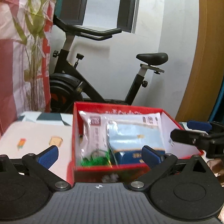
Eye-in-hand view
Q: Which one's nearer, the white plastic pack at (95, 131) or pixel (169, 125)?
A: the white plastic pack at (95, 131)
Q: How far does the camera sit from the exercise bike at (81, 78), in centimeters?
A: roughly 89.6 cm
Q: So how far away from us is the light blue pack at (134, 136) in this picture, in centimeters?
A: roughly 33.9 cm
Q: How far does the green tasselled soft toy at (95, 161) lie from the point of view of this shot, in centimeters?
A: roughly 31.1 cm
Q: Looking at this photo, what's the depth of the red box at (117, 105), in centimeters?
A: roughly 39.4 cm
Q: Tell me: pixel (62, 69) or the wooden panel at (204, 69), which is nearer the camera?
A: the wooden panel at (204, 69)
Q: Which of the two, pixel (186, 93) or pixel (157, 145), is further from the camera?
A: pixel (186, 93)
